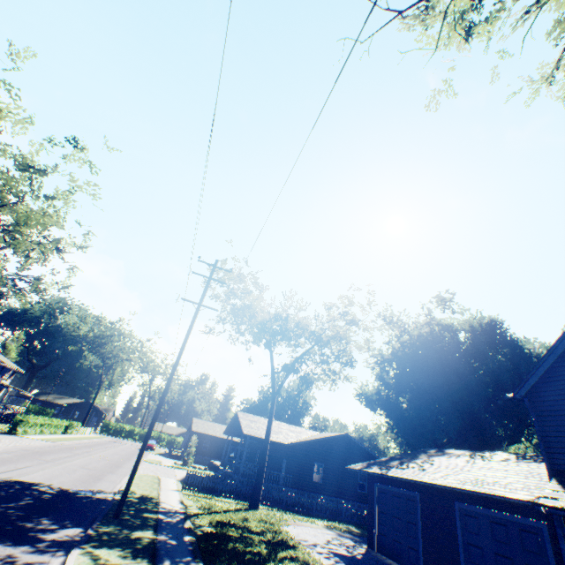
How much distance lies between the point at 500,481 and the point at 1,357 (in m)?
74.5

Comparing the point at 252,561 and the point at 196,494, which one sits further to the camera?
the point at 196,494

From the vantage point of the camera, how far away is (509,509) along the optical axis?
10195mm

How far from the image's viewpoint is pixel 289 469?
27453 mm

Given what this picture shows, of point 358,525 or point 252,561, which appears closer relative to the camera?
point 252,561

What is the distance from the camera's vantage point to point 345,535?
17.2 m

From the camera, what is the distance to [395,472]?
14328 mm

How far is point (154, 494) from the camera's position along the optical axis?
15.7 metres

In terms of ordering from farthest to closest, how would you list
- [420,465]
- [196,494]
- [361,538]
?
[196,494] > [361,538] > [420,465]

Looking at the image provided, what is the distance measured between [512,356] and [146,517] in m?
42.0

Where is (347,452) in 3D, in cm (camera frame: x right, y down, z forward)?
(669, 1751, 2911)

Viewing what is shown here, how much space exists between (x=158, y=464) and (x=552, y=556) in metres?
33.4

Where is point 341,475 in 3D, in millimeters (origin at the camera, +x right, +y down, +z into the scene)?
(5803, 19065, 27922)

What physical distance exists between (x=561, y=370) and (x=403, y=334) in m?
33.6

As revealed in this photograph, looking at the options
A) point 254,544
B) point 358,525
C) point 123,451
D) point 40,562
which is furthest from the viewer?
point 123,451

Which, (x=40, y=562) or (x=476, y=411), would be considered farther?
(x=476, y=411)

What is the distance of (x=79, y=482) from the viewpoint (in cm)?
1508

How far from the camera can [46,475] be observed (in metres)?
15.0

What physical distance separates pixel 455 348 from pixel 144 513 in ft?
123

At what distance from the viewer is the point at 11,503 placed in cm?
981

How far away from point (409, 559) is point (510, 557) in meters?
5.15

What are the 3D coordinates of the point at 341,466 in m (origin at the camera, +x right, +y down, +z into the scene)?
(5.88, 18.43, 28.28)

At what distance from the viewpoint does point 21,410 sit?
175 feet
